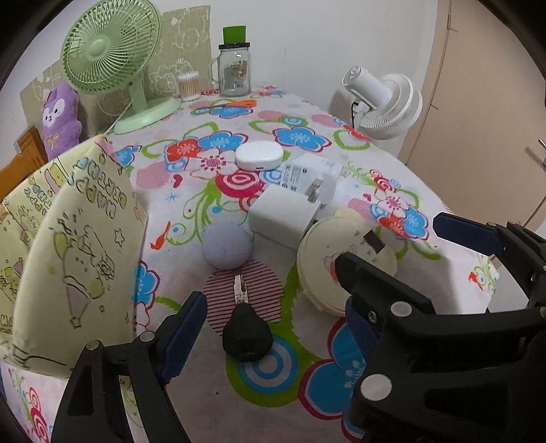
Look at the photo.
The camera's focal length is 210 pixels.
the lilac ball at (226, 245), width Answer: 3.8cm.
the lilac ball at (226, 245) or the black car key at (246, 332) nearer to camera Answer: The black car key.
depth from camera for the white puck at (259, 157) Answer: 21.2cm.
